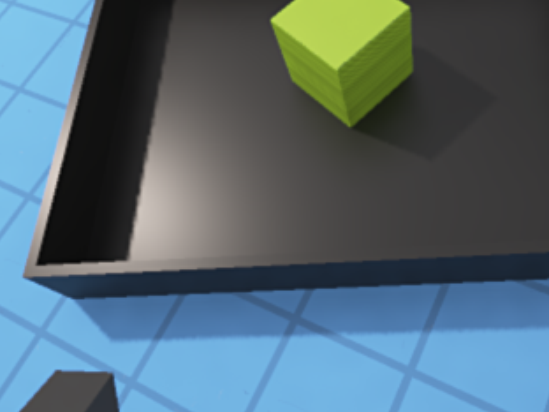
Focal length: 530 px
Checking: how far is the tray at 414,169 from the block at 345,43? A rough figure will do. Tell me briefly.
Answer: Somewhere around 7 cm.
Tell me which of the tray at 414,169 and the point at 268,58 sits nearer to the lens. Tell me briefly.
Answer: I'd say the tray at 414,169.
What's the depth to the block at 345,43? A rough figure will do. Tell me briefly.
Answer: That's 24 cm.
Give the depth of the point at 396,347 relative to the camera. A rough figure will do. Tell me briefly.
Answer: Around 23 cm.
Is the point at 131,80 located more distant from the camera compared to the point at 74,345? (yes/no)
Answer: Yes
how far away is the point at 261,104 from the camera in this shot
A rough figure will do. Tell me briefly.
Answer: 30 cm or so.
Depth reading at the point at 102,235? A rough figure will do. Tell me briefly.
Answer: About 29 cm.
